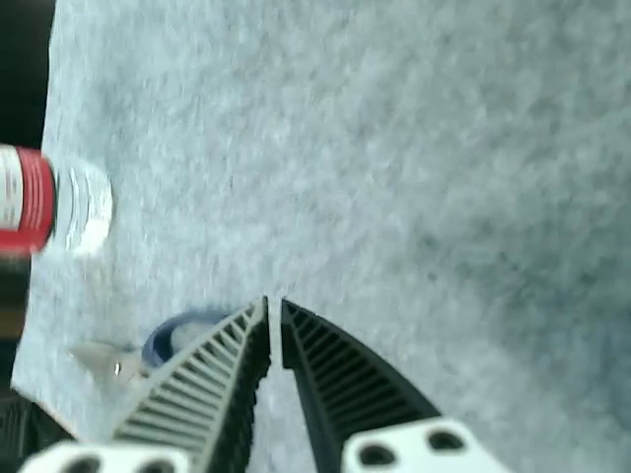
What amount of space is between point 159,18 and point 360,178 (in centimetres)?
14.4

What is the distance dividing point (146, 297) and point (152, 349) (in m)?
0.028

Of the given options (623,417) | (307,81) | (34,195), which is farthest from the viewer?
(34,195)

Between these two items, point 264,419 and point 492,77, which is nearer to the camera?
point 492,77

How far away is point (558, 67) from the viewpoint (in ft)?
0.387

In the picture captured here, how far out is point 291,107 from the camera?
168 millimetres

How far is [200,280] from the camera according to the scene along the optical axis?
0.202 metres

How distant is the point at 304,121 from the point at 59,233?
157 millimetres

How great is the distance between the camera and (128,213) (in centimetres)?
24.0

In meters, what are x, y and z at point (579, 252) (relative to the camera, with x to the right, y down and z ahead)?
(0.068, 0.005, 0.112)

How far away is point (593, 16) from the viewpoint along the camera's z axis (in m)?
0.114

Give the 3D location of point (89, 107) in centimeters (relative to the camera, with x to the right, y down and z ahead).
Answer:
(-12.6, -7.2, 26.4)

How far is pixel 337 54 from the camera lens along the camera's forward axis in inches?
6.21

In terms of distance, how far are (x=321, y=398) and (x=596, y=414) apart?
73 mm

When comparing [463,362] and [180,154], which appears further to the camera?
[180,154]

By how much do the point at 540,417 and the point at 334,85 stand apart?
0.119 meters

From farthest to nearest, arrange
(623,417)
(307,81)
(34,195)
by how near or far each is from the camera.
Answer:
(34,195)
(307,81)
(623,417)

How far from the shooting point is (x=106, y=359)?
0.811 feet

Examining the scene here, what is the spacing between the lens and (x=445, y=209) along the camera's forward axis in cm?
13.2

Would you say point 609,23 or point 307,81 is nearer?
point 609,23

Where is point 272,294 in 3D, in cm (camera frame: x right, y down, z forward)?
(-1.2, 2.4, 16.7)

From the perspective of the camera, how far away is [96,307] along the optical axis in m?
0.258

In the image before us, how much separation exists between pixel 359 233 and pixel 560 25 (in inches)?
3.14
